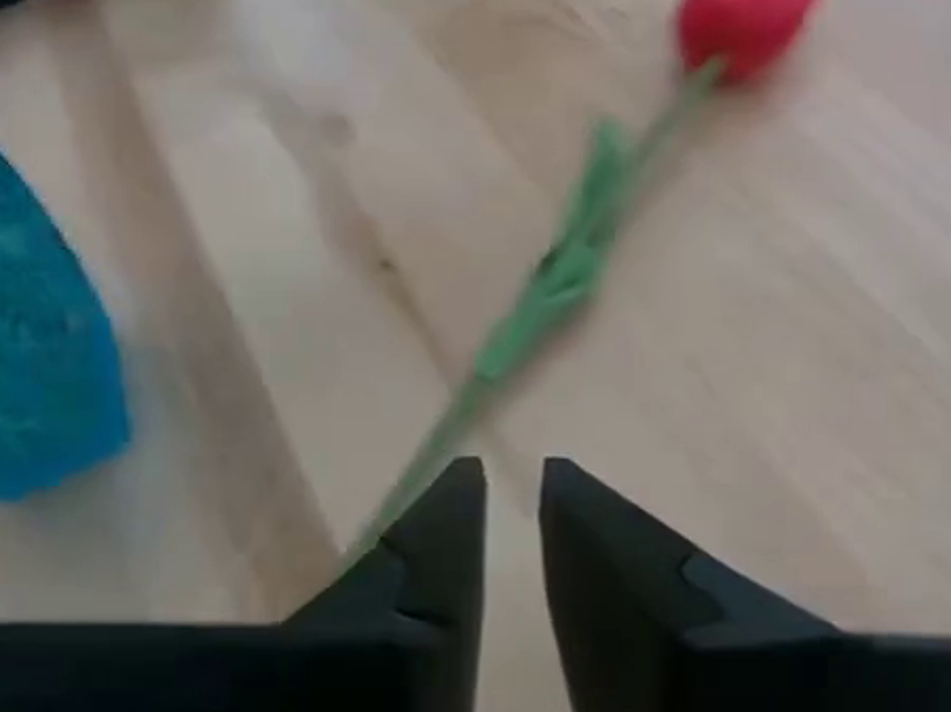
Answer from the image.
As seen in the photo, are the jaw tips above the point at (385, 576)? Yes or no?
Yes.
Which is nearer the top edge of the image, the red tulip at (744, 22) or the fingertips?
The red tulip at (744, 22).
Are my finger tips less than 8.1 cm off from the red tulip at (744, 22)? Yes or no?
No.
